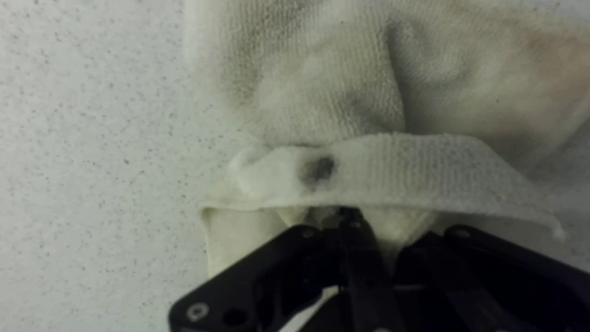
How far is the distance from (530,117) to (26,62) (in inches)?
9.20

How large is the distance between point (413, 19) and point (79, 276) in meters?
0.248

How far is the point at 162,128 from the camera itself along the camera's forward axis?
6.74 inches

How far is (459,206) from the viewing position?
12.4cm

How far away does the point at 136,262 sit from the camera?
21.4 cm

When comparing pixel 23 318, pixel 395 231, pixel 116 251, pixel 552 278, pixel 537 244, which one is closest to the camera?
pixel 552 278

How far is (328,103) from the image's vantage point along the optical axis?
142mm

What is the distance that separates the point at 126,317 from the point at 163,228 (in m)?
0.090

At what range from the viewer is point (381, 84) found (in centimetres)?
14.0

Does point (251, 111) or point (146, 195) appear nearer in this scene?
point (251, 111)

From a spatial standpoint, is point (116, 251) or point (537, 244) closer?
point (537, 244)

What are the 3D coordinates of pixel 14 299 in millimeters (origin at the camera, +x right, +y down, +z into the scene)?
(-200, 94, 241)

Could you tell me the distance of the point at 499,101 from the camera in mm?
148

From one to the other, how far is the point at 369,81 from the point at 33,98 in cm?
16.5

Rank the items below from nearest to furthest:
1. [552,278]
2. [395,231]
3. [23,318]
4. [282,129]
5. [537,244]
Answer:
[552,278] → [395,231] → [282,129] → [537,244] → [23,318]

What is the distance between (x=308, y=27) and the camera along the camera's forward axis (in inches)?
5.47

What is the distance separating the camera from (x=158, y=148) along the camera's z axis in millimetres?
177

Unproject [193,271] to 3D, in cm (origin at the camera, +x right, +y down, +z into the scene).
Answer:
(-6.5, 6.5, 21.3)

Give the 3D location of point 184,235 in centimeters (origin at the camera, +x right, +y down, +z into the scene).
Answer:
(-6.6, 4.0, 20.1)

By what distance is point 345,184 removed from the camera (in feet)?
0.443

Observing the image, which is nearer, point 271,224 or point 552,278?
point 552,278

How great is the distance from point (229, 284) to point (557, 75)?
152 mm

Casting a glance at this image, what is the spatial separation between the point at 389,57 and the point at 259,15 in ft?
0.182
